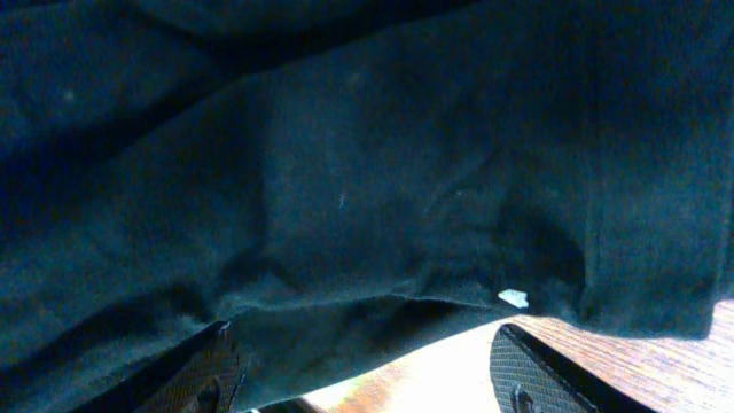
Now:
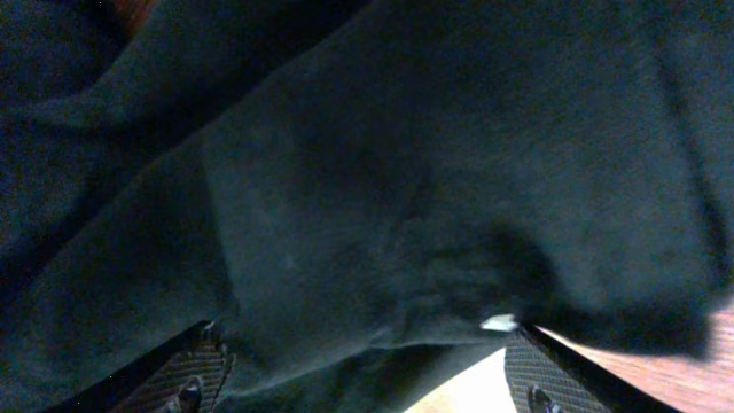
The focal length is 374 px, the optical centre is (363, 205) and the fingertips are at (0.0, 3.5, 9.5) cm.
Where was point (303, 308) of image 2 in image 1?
[343, 246]
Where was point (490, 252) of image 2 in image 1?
[524, 235]
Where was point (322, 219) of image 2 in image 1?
[384, 172]
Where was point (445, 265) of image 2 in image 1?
[480, 238]
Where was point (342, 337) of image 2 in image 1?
[371, 279]
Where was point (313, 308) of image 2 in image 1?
[352, 248]
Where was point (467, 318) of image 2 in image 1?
[488, 286]
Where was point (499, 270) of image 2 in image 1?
[528, 252]
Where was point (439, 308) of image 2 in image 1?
[465, 273]
